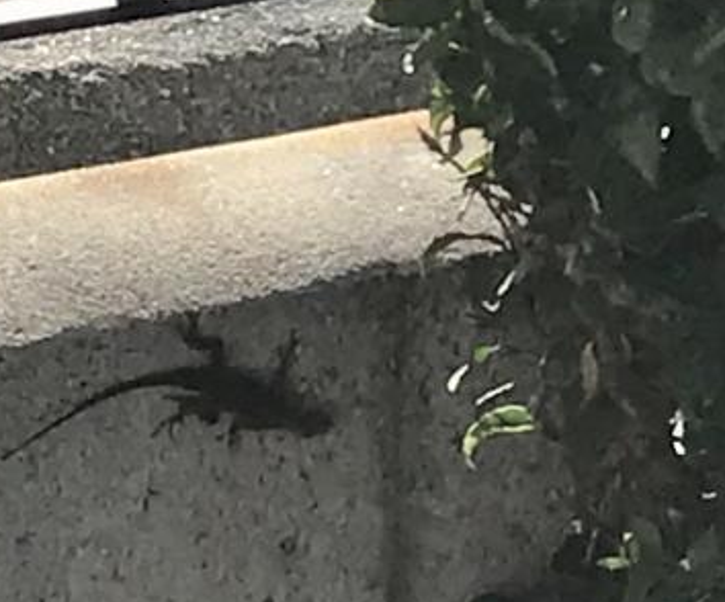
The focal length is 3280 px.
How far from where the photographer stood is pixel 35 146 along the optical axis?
311cm

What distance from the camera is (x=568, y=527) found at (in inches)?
117

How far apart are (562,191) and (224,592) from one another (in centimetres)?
49

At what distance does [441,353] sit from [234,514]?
0.76ft

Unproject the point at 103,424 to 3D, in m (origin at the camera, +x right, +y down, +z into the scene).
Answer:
(-0.21, 0.10, 2.66)

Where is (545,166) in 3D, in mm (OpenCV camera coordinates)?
(142, -104, 2547)

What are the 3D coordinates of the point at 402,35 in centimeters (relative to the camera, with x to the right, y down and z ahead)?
(4, -26, 322)

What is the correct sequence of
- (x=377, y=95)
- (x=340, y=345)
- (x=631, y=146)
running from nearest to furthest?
(x=631, y=146), (x=340, y=345), (x=377, y=95)

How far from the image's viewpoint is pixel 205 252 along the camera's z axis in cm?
274

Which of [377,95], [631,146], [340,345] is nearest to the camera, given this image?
[631,146]

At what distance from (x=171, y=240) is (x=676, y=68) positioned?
2.08 ft

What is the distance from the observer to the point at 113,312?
2645 mm

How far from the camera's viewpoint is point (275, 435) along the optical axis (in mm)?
2756

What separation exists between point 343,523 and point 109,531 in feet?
0.77

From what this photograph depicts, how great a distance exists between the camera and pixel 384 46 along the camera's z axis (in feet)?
10.7

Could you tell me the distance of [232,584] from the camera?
278 centimetres

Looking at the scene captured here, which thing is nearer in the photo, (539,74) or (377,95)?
(539,74)

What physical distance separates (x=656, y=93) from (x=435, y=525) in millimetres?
645

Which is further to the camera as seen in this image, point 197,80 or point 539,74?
point 197,80

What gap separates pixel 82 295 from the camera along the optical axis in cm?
265

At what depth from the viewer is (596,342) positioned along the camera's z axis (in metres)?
2.57

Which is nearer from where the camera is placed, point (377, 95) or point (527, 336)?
point (527, 336)

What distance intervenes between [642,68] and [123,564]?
695 mm
